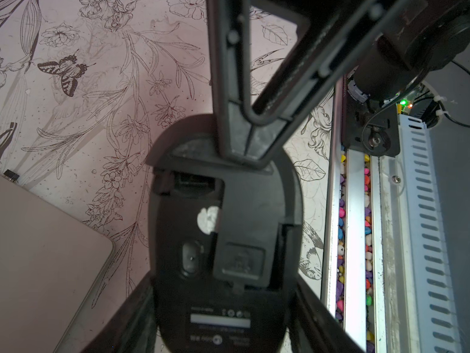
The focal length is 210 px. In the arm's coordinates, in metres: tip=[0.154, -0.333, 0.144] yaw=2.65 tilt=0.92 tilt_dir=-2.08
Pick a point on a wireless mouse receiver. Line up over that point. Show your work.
Wireless mouse receiver: at (194, 184)
Where the gripper would land: (224, 282)
Offset right in the picture ~ -0.011 m
Offset up in the picture ~ 0.031 m
Picture right, in the arm's axes = (cos(yaw), sin(yaw)) = (cos(2.65), sin(2.65)) = (-0.882, 0.472)
Picture up, in the arm's axes = (-sin(yaw), cos(yaw)) = (-0.472, -0.882)
Move = offset right * picture right + offset up * picture up = -0.011 * (-0.882, 0.472) + 0.031 * (-0.472, -0.882) = (-0.005, -0.033) m
New position = tip + move = (0.154, -0.333) + (-0.005, -0.033) = (0.149, -0.366) m
Distance to move = sqrt((-0.005)**2 + (-0.033)**2) = 0.033 m
Already lined up (within 0.02 m)? 0.033 >= 0.02, so no
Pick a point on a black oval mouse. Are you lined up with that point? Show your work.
Black oval mouse: at (244, 215)
Where the gripper would land: (224, 282)
Offset right in the picture ~ 0.007 m
Offset up in the picture ~ 0.021 m
Picture right, in the arm's axes = (cos(yaw), sin(yaw)) = (cos(2.65), sin(2.65)) = (-0.882, 0.472)
Picture up, in the arm's axes = (-sin(yaw), cos(yaw)) = (-0.472, -0.882)
Move = offset right * picture right + offset up * picture up = 0.007 * (-0.882, 0.472) + 0.021 * (-0.472, -0.882) = (-0.016, -0.015) m
New position = tip + move = (0.154, -0.333) + (-0.016, -0.015) = (0.138, -0.348) m
Distance to move = sqrt((-0.016)**2 + (-0.015)**2) = 0.022 m
Lined up (within 0.02 m)? 0.022 >= 0.02, so no
